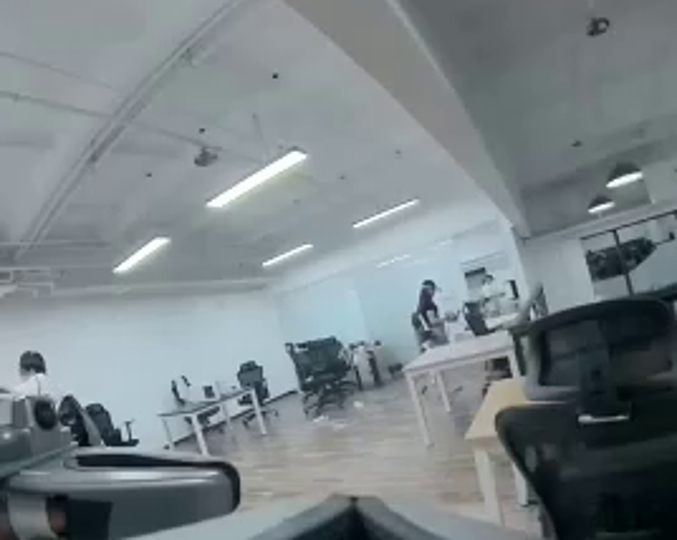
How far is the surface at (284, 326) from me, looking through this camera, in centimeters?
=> Along the camera's viewing axis, the surface at (284, 326) is 708.8 cm out.
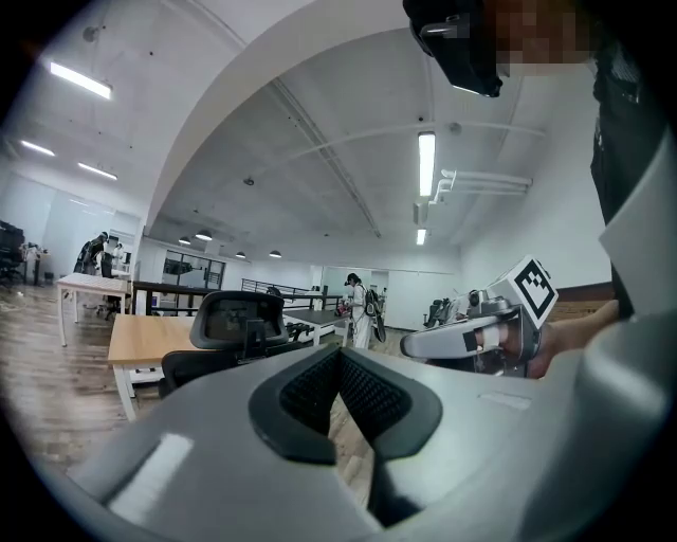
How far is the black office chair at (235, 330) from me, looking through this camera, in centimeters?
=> Along the camera's viewing axis, the black office chair at (235, 330) is 43.8 cm out.
